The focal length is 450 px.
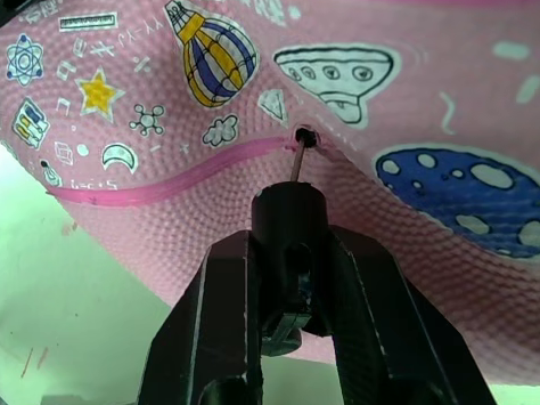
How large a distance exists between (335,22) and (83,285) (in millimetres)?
213

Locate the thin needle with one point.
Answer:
(299, 159)

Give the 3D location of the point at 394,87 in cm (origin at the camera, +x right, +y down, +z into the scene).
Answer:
(1.7, -1.6, 6.3)

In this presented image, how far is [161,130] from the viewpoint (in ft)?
0.336

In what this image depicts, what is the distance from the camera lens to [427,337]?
0.212 ft

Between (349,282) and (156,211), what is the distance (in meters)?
0.056

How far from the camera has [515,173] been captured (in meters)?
0.064

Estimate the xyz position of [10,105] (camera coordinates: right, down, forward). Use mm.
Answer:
(-61, -23, 100)

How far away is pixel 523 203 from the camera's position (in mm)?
65

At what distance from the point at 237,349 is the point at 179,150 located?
58 mm

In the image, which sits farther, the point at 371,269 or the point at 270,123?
the point at 270,123

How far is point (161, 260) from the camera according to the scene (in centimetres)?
11.7

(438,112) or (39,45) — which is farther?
(39,45)

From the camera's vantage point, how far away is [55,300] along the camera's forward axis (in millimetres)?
239

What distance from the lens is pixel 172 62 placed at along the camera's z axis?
3.83 inches

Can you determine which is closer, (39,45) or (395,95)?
(395,95)

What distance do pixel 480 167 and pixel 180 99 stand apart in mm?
65

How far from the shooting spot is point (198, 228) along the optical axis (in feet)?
0.376
